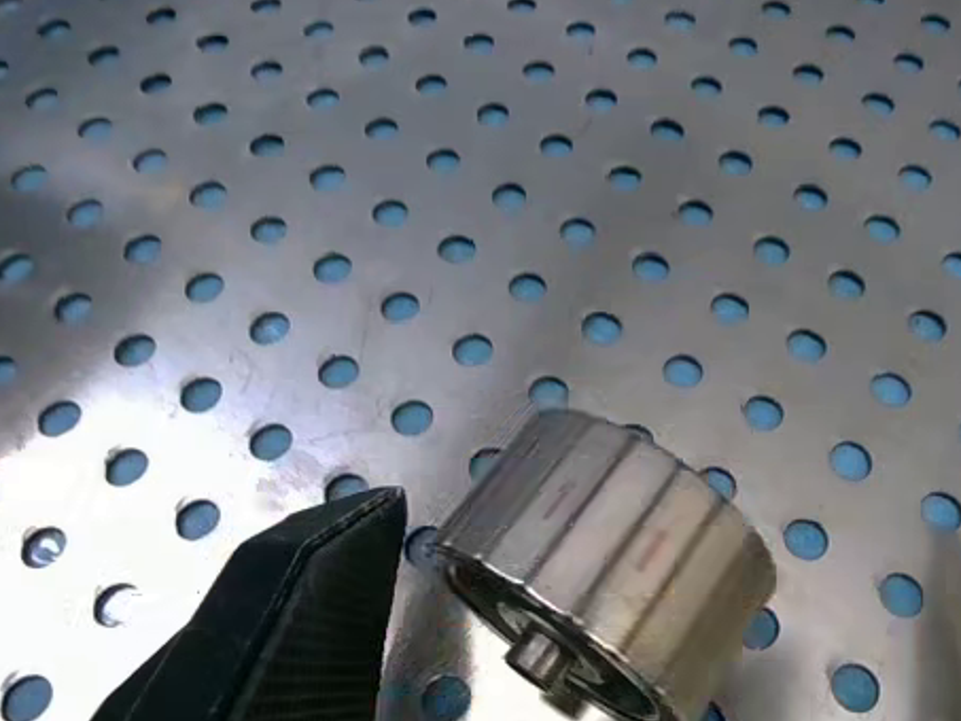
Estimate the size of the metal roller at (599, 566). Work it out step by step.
Real span ≈ 3.5 cm
Edges: (485, 477), (723, 662)
Apparent span = √((723 - 485)² + (662 - 477)²) = 301 px
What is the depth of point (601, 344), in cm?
13.6
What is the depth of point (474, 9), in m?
0.176
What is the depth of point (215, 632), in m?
0.067
